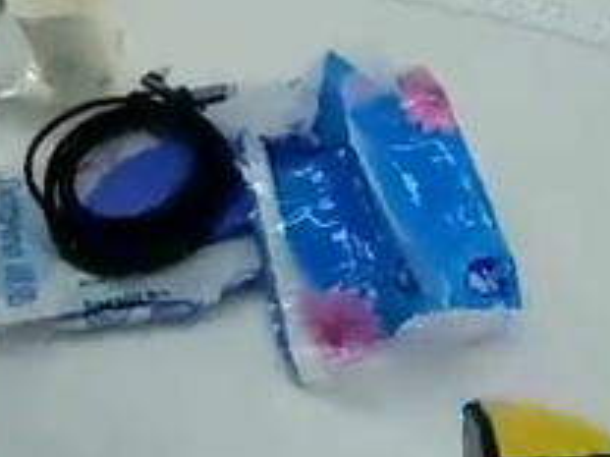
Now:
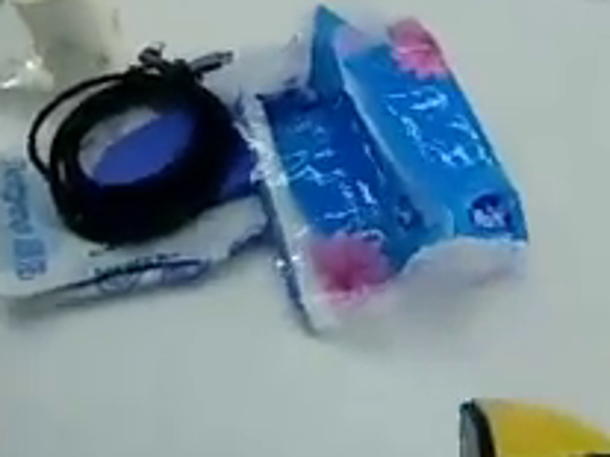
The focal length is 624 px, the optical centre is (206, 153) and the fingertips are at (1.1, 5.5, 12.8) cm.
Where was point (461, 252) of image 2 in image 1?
[453, 321]
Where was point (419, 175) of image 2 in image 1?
[417, 235]
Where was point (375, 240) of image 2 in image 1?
[368, 297]
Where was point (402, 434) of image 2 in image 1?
out of view
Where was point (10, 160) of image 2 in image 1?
[5, 179]
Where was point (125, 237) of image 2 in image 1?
[117, 270]
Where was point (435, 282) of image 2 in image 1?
[427, 344]
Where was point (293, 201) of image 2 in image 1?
[289, 251]
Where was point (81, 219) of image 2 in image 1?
[74, 248]
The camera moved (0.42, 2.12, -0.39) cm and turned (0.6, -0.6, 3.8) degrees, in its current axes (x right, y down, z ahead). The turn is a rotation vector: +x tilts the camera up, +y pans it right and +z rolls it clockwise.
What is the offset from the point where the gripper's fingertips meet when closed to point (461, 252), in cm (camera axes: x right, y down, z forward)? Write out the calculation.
In image 1: (453, 321)
Lens distortion: too large to triangulate
Estimated depth ≈ 25.4 cm
Right of the camera ≈ 11.1 cm
Down from the camera ≈ 4.3 cm
Offset = (right, down, depth) − fingertips = (11.1, 4.3, 25.4) − (1.1, 5.5, 12.8) = (10.0, -1.2, 12.6) cm
Between the fingers? no
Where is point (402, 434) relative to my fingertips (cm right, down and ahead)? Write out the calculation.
In image 1: out of view, so can't triangulate
Estimated depth ≈ 20.5 cm
Right of the camera ≈ 7.2 cm
Down from the camera ≈ 10.4 cm
Offset = (right, down, depth) − fingertips = (7.2, 10.4, 20.5) − (1.1, 5.5, 12.8) = (6.1, 4.9, 7.7) cm
Between the fingers? no
